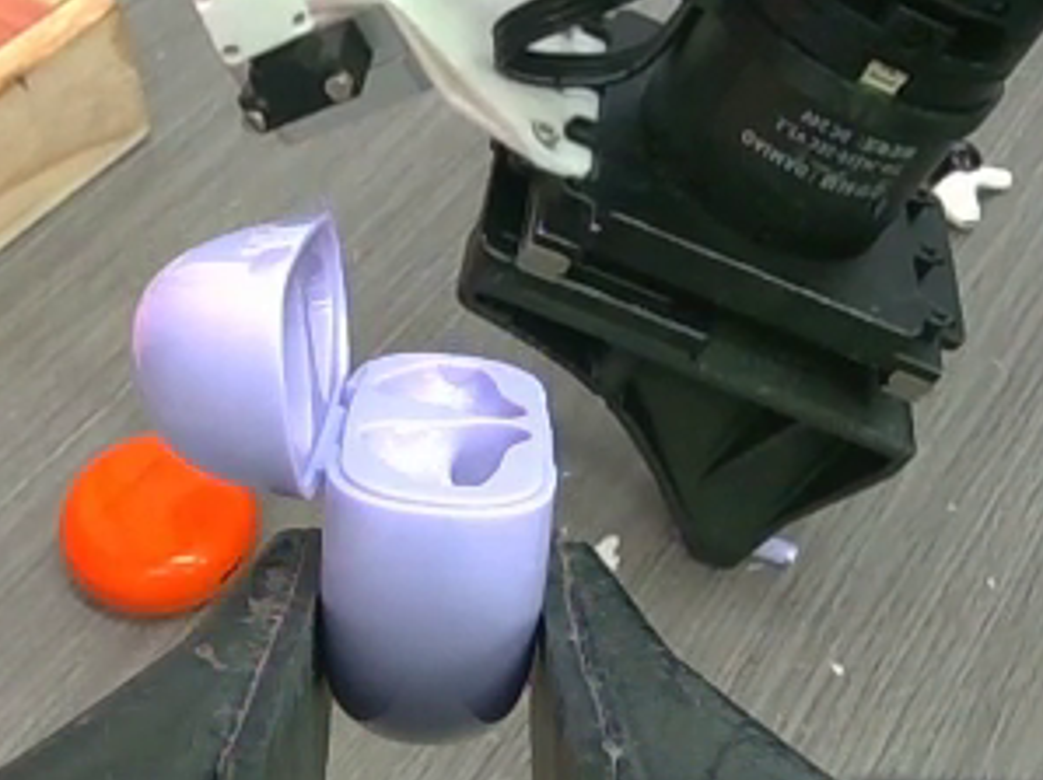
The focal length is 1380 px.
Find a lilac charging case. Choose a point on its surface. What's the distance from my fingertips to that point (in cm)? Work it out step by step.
Where the fingertips would meet: pixel (417, 565), depth ≈ 14.9 cm
Lilac charging case: pixel (425, 452), depth ≈ 12.2 cm
Ahead = object depth − fingertip depth = 12.2 − 14.9 = -2.7 cm
Right of the fingertips ≈ 0.1 cm
Down from the fingertips ≈ -1.3 cm
Distance = √(ahead² + right² + down²) = √((-2.7)² + 0.1² + (-1.3)²) = 3.0 cm
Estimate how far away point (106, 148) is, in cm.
44.7
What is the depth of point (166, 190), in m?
0.445
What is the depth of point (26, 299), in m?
0.414
